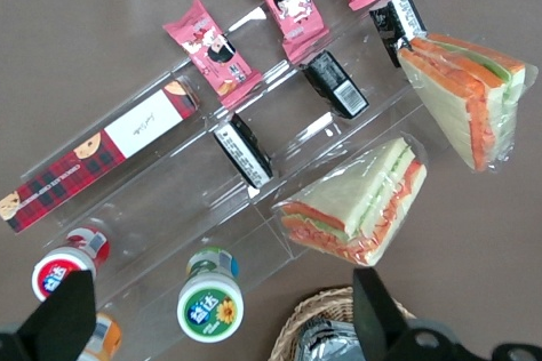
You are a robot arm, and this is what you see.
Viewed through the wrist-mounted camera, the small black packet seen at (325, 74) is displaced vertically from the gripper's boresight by 6.3 cm up.
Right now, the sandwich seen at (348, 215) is 20.7 cm from the gripper tips.
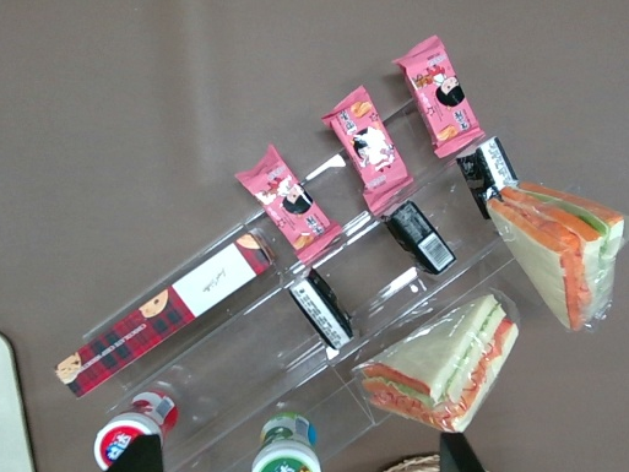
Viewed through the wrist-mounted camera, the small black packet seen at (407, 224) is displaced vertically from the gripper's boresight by 6.3 cm up.
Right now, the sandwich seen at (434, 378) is 20.6 cm from the gripper tips.
